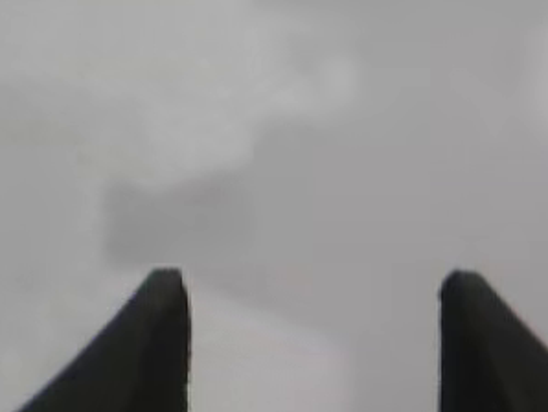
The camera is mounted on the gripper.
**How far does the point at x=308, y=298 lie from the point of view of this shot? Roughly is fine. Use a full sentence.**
The point at x=308, y=298 lies at roughly 28 cm from the camera.

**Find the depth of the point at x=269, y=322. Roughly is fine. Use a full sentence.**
The camera sees the point at x=269, y=322 at a depth of 28 cm.

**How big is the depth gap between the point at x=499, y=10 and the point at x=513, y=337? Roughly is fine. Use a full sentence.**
How much farther the point at x=499, y=10 is than the point at x=513, y=337 from the camera: 15 cm.

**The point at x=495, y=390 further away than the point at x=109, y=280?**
No

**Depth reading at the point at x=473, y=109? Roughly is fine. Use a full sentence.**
Relative to the camera, the point at x=473, y=109 sits at a depth of 26 cm.

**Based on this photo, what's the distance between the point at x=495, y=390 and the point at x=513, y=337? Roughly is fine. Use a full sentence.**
The 3D distance between the point at x=495, y=390 and the point at x=513, y=337 comes to 1 cm.

